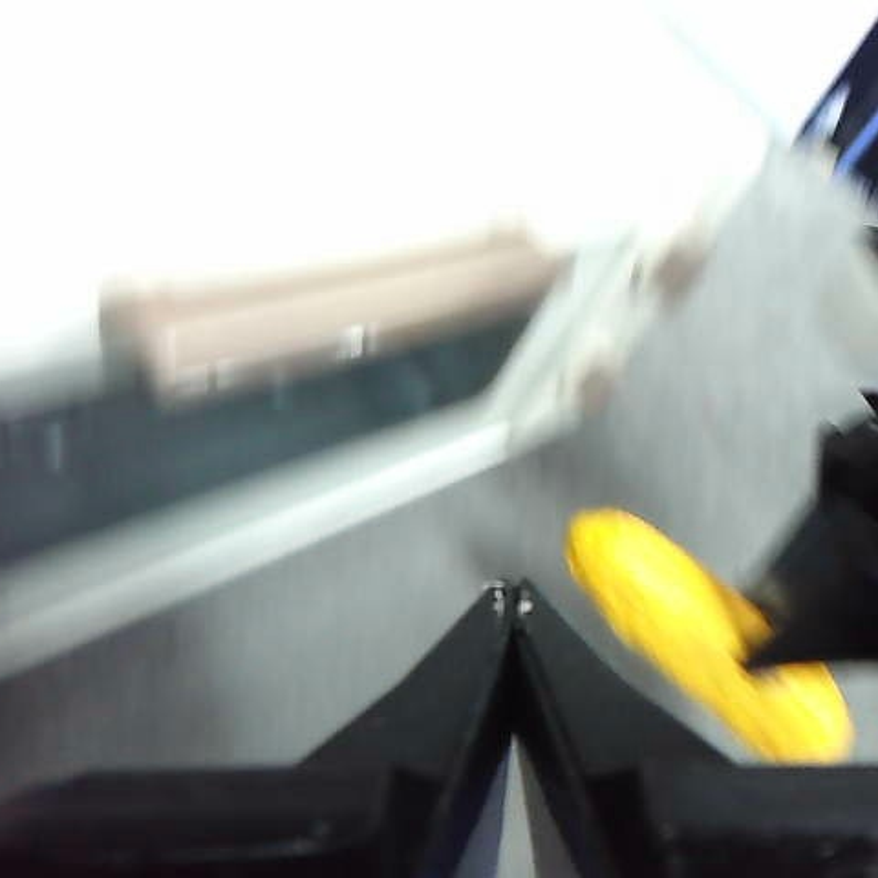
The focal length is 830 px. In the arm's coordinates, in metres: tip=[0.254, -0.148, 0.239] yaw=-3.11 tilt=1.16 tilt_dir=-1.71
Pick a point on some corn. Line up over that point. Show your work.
Corn: pixel (681, 613)
Spot straight below the gripper: below the image
Gap right in the image: about 0.103 m
Gap up in the image: about 0.091 m
Image right, in the arm's axes = (cos(yaw), sin(yaw)) = (cos(-3.11), sin(-3.11)) = (-1.000, -0.032)
Image up, in the arm's axes = (-sin(yaw), cos(yaw)) = (0.032, -1.000)
Move = gap right * image right + gap up * image up = 0.103 * (-1.000, -0.032) + 0.091 * (0.032, -1.000) = (-0.100, -0.094) m
Goal = tip + move = (0.254, -0.148) + (-0.100, -0.094) = (0.154, -0.242) m
Distance to move = sqrt((-0.100)^2 + (-0.094)^2) = 0.137 m
Lined up before the move (within 0.02 m)? 0.137 >= 0.02, so no
